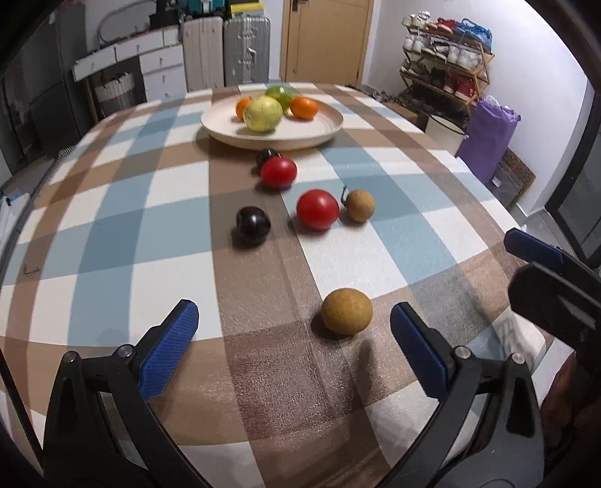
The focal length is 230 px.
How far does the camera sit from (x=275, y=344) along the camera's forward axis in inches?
5.66

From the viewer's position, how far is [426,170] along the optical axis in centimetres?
31.8

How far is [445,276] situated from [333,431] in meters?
0.169

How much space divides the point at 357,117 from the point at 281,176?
31.9 centimetres

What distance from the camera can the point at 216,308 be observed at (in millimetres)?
157

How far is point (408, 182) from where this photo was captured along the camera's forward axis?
0.939ft

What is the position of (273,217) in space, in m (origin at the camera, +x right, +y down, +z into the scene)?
(-0.020, -0.017, 0.221)

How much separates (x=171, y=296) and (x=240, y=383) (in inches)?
3.36

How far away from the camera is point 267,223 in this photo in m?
0.190

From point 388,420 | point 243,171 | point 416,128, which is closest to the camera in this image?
point 388,420

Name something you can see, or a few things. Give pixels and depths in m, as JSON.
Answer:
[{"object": "brown fruit", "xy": [346, 311], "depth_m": 0.136}]

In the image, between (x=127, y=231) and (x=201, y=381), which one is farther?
(x=127, y=231)

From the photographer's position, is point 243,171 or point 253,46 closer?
point 243,171

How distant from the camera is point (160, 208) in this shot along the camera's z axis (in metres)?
0.220

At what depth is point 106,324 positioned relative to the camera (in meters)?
0.131

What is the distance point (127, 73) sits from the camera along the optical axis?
146.1 centimetres

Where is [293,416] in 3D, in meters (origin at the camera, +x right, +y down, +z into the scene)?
(0.000, 0.112, 0.111)

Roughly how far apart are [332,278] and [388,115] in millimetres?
491
